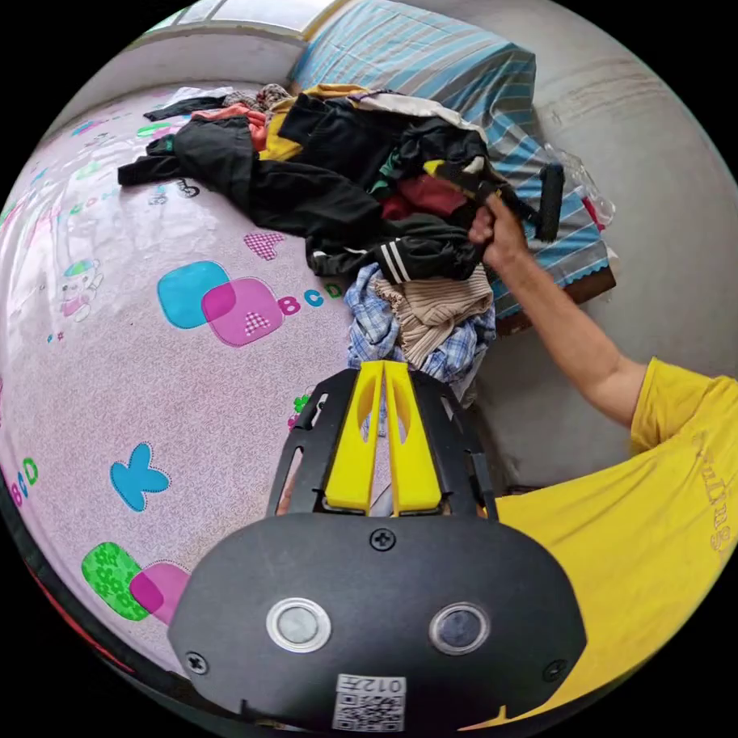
I'm trying to figure out how much farther back the point at (509,326) is than the blue checked shirt at (369,325). Any idea? Tell me briefly.
I'd say 51.5 centimetres.
Let me know the depth of the point at (314,263). Tell me briefly.
It's roughly 45.8 centimetres from the lens.
Which of the two, the point at (495,322) or the point at (462,235), is further from the camera? Tell me briefly.
The point at (495,322) sits farther back.
Could you estimate how much farther the point at (341,265) is from the camera than the point at (218,302)? Tell me briefly.
Looks like 13.4 centimetres.
how far is the point at (509,326) from the point at (313,305) in real life
Tell me briefly.
Roughly 94.8 centimetres in a straight line.
What's the spatial distance between the blue checked shirt at (369,325) and the point at (341,265)? Tell me briefly.
It's about 15.9 centimetres.
is the point at (313,305) closer than 100 centimetres to the camera
Yes.
